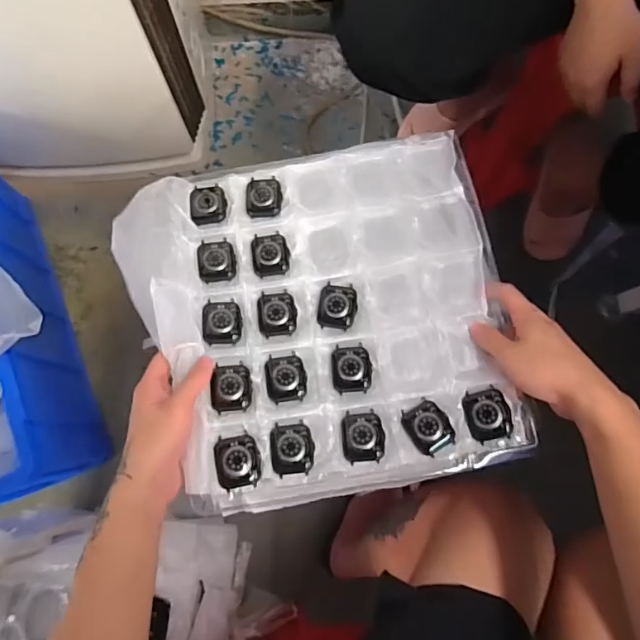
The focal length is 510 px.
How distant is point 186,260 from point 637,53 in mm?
541

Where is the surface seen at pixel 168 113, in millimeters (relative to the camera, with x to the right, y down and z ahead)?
(-259, -352, 865)

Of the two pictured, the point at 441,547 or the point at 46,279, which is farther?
the point at 46,279

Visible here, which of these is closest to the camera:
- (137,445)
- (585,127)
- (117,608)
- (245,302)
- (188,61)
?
(117,608)

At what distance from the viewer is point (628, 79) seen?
584mm

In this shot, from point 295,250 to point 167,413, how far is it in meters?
0.21

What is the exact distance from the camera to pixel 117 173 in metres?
1.02

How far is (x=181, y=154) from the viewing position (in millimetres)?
991

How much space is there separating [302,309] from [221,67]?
2.626ft

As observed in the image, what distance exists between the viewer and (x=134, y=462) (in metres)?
0.40

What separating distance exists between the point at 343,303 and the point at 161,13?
0.55 metres

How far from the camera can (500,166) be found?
0.90m

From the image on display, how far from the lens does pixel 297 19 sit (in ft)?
3.46

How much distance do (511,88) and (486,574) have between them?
2.389ft

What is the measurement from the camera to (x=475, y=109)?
0.87 m

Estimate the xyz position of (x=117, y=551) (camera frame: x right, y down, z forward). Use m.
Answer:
(-0.151, 0.172, 0.376)

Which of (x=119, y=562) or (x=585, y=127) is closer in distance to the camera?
(x=119, y=562)

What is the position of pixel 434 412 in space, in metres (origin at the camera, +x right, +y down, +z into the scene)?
(0.104, 0.084, 0.462)

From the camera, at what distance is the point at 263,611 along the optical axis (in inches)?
33.61

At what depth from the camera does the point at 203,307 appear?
1.614 feet

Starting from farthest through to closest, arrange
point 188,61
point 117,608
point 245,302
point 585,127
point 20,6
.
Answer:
point 188,61 > point 585,127 > point 20,6 > point 245,302 > point 117,608

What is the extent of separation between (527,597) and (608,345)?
68.5cm

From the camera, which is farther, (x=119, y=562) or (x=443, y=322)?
(x=443, y=322)
